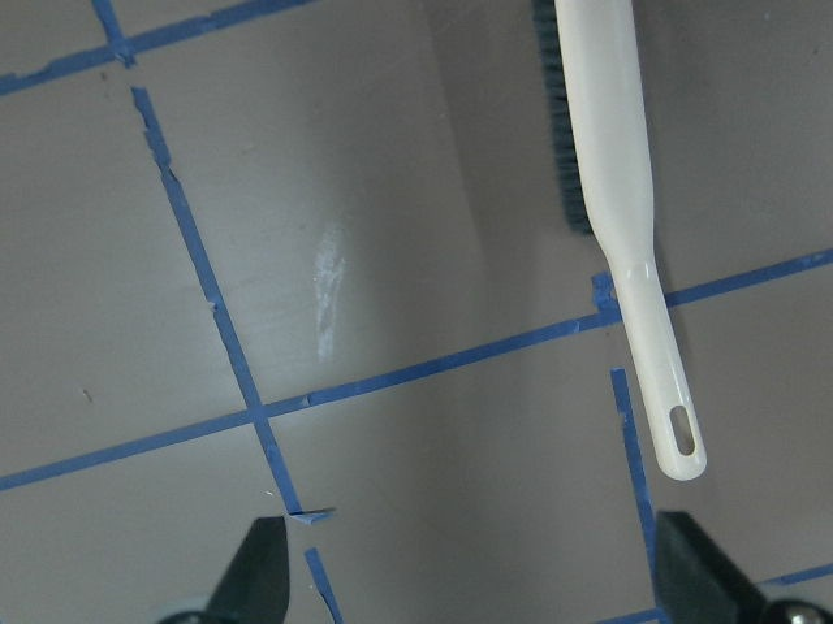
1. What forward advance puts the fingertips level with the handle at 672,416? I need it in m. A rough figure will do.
0.17
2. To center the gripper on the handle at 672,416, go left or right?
right
